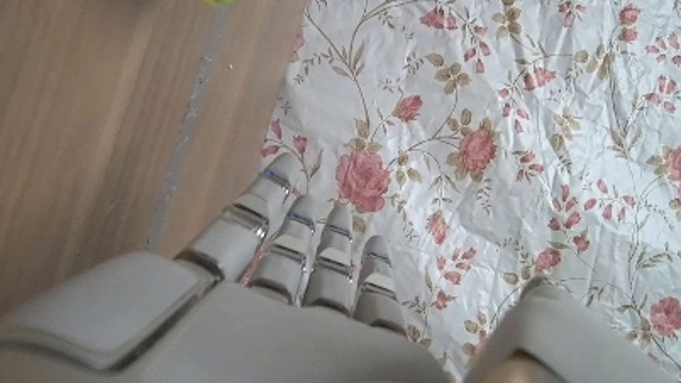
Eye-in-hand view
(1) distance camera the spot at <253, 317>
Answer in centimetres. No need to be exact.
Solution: 7
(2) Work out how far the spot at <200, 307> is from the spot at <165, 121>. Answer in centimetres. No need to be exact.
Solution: 19
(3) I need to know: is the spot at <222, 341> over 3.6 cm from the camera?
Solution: yes
